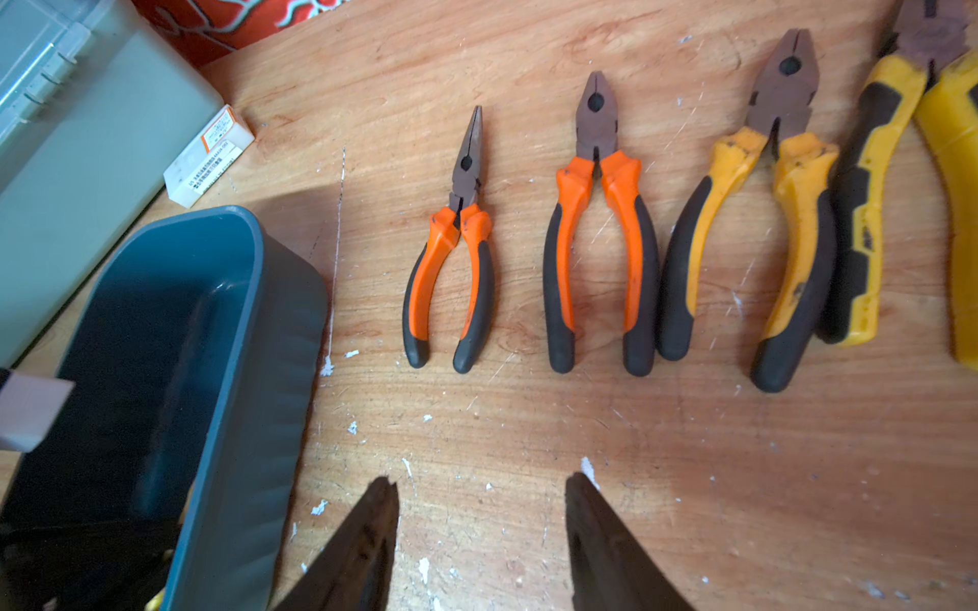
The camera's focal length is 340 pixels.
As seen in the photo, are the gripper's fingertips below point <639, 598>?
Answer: no
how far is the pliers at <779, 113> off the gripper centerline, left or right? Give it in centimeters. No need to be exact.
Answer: right 14 centimeters
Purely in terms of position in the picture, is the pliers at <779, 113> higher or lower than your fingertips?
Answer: higher
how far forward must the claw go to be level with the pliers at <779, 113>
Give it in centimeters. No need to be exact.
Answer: ~12 centimeters
